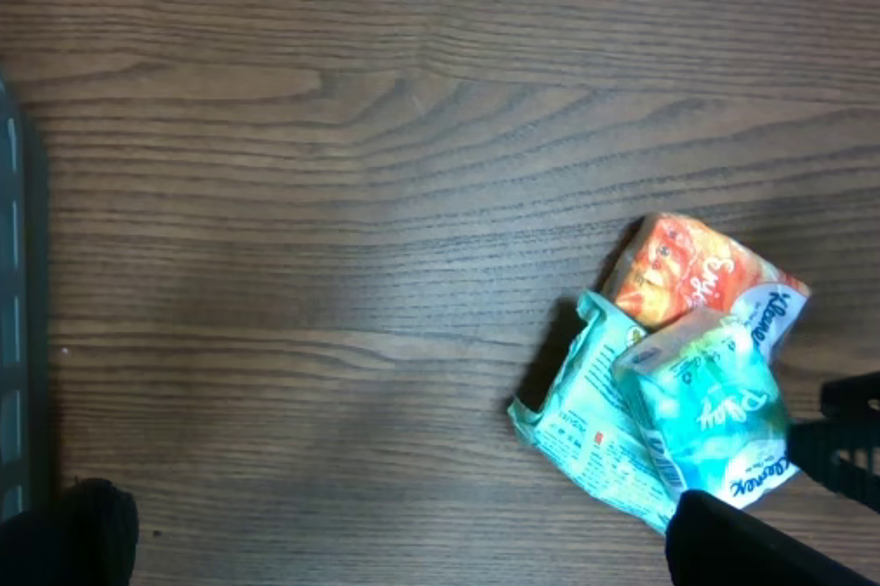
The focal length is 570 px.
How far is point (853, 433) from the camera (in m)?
0.190
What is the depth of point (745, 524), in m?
0.078
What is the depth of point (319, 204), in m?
0.267
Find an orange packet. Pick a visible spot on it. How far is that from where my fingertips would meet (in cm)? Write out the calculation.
Where the fingertips would meet: at (391, 514), depth ≈ 9.5 cm
Orange packet: at (686, 268), depth ≈ 24.9 cm
Forward = object depth − fingertip depth = 24.9 − 9.5 = 15.4 cm
Right of the fingertips ≈ 12.9 cm
Down from the fingertips ≈ -5.4 cm
Distance = √(forward² + right² + down²) = √(15.4² + 12.9² + (-5.4)²) = 20.8 cm
